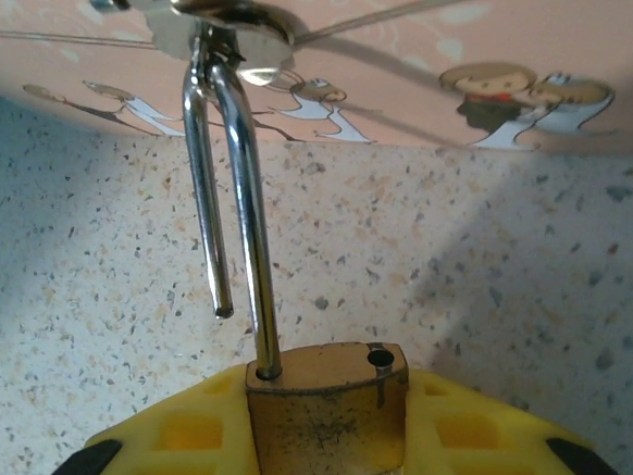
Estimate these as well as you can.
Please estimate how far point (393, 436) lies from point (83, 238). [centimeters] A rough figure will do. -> Just about 13 cm.
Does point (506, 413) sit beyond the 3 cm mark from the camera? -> yep
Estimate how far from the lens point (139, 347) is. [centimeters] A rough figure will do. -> Roughly 13 cm from the viewpoint.
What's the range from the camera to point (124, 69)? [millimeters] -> Point (124, 69) sits about 101 mm away.
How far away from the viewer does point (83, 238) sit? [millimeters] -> Roughly 154 mm from the viewpoint.
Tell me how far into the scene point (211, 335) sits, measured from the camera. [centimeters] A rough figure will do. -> Depth: 12 cm.
